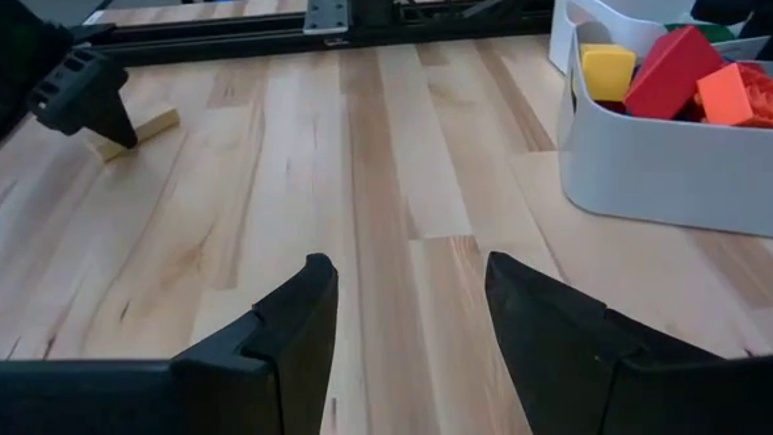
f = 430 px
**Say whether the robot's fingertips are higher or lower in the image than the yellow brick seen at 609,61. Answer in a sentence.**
In the image, the robot's fingertips appear lower than the yellow brick seen at 609,61.

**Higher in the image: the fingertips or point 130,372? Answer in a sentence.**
In the image, the fingertips appear higher than point 130,372.

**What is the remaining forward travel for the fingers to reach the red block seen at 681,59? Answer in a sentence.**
Counting only the direction the gripper points, the red block seen at 681,59 is ahead of the jaw tips by 16.2 cm.

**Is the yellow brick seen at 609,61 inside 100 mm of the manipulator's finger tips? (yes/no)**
no

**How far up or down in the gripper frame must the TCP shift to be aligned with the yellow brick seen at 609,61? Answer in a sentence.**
For the arm to point straight at the yellow brick seen at 609,61, its up/down shift in gripper coordinates is 4.8 cm up.

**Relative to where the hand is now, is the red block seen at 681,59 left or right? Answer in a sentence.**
Horizontally, the red block seen at 681,59 is offset from the gripper to the right.

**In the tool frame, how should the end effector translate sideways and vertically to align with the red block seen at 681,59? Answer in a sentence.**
Aligning the claw with the red block seen at 681,59 in gripper coordinates takes 16.9 cm right and 5.0 cm up.

